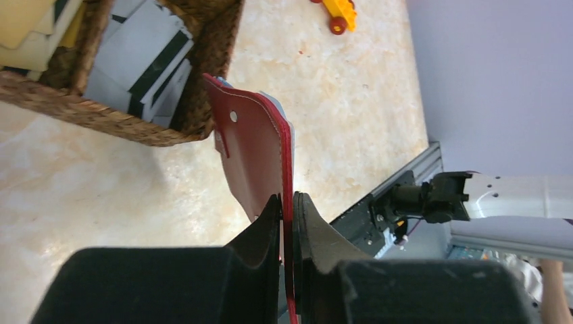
camera depth of the point at (398, 232) (millimetres): 633
the point at (261, 117) depth (millimetres): 124
the point at (46, 231) range from camera (millimetres): 225
the point at (139, 21) distance to camera (millimetres): 263
nearer of the point at (105, 52) and the point at (551, 258): point at (105, 52)
